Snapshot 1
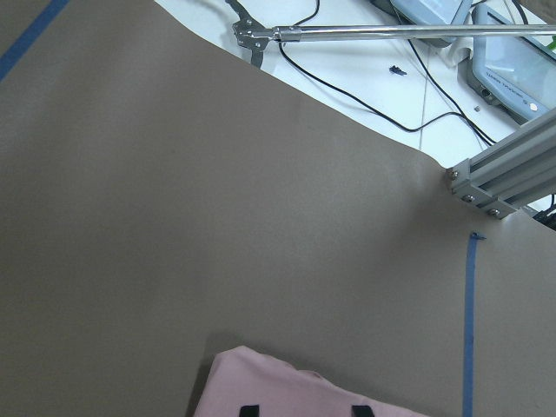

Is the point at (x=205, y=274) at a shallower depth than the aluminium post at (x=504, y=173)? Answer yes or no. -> Yes.
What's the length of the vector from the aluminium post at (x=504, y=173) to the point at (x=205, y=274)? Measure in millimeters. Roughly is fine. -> 278
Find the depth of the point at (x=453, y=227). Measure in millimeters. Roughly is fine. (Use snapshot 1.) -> 380
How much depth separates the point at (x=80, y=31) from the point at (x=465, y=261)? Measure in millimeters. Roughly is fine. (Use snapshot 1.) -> 71
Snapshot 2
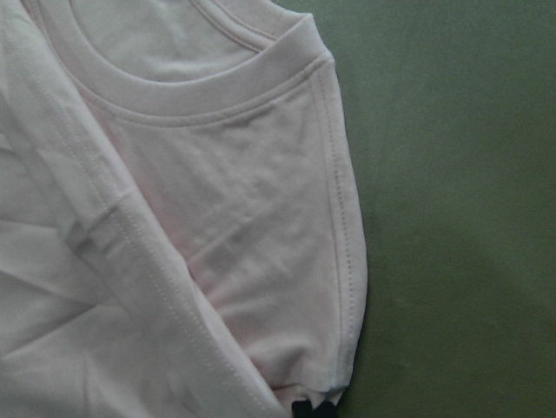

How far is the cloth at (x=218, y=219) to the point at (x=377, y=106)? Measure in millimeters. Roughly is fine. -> 83
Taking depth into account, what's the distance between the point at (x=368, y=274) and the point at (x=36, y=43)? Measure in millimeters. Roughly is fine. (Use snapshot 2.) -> 195
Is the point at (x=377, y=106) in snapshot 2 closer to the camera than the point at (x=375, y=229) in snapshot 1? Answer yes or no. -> Yes.
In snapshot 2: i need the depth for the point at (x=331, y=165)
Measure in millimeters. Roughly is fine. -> 170
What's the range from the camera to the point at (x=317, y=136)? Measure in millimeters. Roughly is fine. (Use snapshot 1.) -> 355
